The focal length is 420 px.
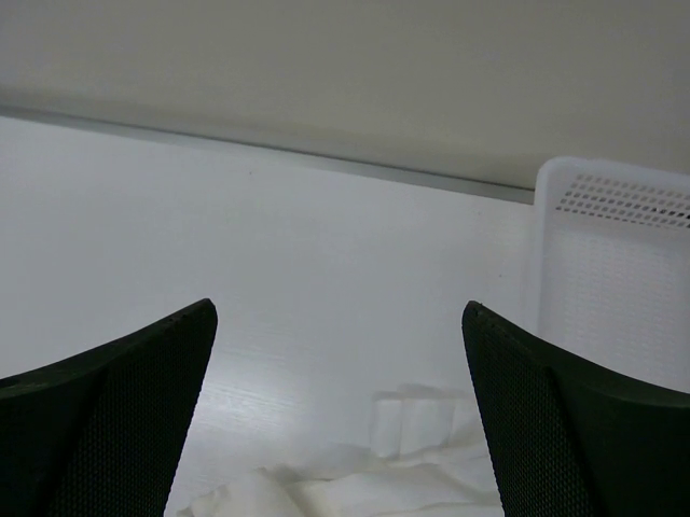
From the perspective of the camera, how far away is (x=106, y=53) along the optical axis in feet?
1.604

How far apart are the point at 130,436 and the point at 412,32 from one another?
0.399 m

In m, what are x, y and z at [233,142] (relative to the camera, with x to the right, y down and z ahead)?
(-0.175, -0.163, 0.609)

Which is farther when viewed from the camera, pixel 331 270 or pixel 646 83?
pixel 331 270

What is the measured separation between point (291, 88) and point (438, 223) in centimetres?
24.9

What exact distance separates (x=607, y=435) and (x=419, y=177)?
0.549 meters

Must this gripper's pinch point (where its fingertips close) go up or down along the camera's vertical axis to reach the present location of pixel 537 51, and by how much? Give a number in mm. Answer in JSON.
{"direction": "up", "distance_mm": 206}

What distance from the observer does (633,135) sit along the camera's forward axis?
45.8cm

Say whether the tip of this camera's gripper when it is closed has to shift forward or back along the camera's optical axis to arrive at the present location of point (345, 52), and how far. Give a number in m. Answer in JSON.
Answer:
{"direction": "forward", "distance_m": 0.277}

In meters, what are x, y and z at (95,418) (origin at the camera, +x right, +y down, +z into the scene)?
(-0.050, 0.031, 0.080)

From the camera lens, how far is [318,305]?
520 mm

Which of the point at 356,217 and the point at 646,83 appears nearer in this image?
the point at 646,83

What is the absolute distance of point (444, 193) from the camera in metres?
0.579

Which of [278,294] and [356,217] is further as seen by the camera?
[356,217]

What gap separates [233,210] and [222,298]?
12.2 centimetres

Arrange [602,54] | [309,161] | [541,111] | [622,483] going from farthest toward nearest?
[309,161], [541,111], [602,54], [622,483]

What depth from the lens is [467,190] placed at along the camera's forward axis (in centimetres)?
58.8

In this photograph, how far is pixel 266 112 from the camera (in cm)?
54.1

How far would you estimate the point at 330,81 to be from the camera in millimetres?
468

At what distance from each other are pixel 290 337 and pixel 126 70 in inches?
15.06

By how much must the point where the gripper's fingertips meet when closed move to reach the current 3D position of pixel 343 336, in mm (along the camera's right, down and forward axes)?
(-8, 78, 357)

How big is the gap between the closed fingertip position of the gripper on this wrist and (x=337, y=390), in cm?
36.1

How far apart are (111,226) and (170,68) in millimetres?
218

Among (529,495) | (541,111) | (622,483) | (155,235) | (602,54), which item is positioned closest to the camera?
(622,483)

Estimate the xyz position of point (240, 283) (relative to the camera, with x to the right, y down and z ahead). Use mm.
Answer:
(-142, 35, 528)

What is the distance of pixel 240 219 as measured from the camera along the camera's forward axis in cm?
56.0

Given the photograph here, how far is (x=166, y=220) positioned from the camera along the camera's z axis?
0.558 meters
